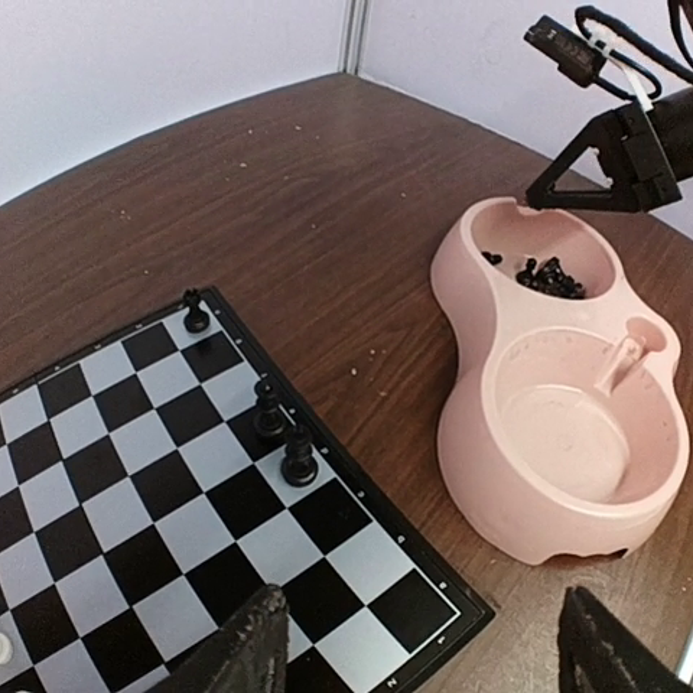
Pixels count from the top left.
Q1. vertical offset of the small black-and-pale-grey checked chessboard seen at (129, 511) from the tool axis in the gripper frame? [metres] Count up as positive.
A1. -0.07

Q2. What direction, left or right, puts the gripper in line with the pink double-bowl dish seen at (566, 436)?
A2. right

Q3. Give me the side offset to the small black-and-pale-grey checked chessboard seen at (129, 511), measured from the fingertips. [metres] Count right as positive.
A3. -0.15

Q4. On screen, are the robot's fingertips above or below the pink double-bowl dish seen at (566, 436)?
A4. below

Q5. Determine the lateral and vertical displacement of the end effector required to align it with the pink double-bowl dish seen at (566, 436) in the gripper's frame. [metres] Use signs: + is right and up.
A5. 0.09, -0.08

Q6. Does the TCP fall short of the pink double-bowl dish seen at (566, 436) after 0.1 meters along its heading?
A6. yes

